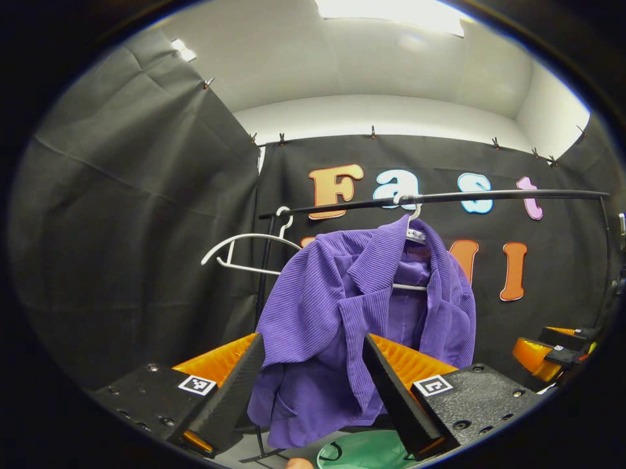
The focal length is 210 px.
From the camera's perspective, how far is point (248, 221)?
951 millimetres

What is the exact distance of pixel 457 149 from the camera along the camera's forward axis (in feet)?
2.697

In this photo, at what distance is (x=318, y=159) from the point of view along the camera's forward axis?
39.89 inches

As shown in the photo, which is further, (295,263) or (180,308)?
(180,308)

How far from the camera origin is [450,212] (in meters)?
0.731

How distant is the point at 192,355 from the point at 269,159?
113.5 cm

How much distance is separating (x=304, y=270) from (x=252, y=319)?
75.6cm

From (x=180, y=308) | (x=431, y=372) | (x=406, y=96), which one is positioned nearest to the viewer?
(x=431, y=372)

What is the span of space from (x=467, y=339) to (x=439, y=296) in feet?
0.421

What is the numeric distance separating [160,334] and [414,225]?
699mm

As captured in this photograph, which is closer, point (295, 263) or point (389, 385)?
point (389, 385)

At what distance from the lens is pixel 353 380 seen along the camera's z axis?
21.3 cm

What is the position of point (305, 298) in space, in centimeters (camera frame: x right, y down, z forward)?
(-1.0, 9.4, 25.6)

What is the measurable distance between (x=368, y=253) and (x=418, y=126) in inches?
89.59

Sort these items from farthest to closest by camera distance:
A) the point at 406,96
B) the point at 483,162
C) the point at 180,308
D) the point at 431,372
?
the point at 406,96, the point at 483,162, the point at 180,308, the point at 431,372

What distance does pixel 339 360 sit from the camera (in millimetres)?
239

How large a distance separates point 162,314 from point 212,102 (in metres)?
0.949

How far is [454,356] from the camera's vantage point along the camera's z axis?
244 mm

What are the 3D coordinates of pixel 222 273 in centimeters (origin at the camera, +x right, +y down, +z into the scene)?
(-35.1, 16.8, 73.7)

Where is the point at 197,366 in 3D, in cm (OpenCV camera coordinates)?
(-6.7, 8.6, 8.3)

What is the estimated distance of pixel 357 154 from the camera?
963 mm

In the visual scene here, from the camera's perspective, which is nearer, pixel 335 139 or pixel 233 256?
pixel 233 256

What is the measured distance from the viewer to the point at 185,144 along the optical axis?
56.1cm
